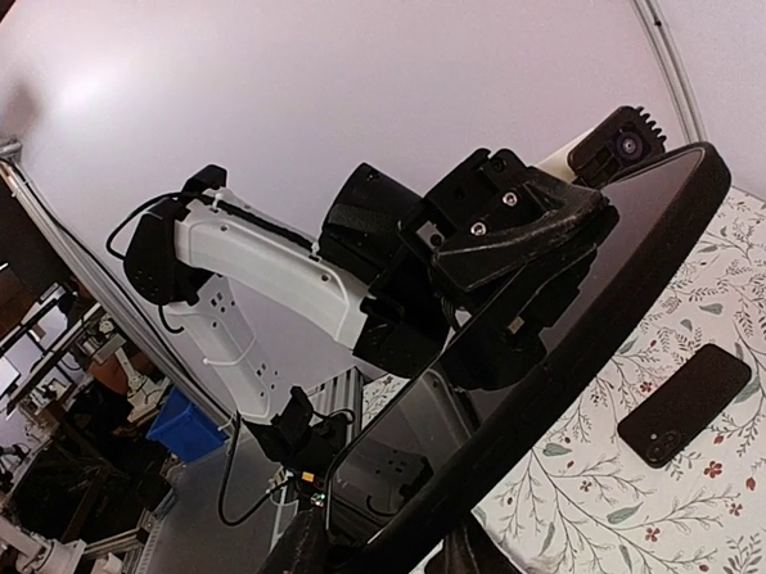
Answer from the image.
[request] What's the sideways correction so the jaws line up with the phone near (680, 410)? A rough figure will do. Write numbers in words.
[reply] right twenty-nine centimetres
[request] What advance is still needed to bring the fingertips level with the phone near (680, 410)? A rough figure will do. Write numbers in words.
[reply] twenty-one centimetres
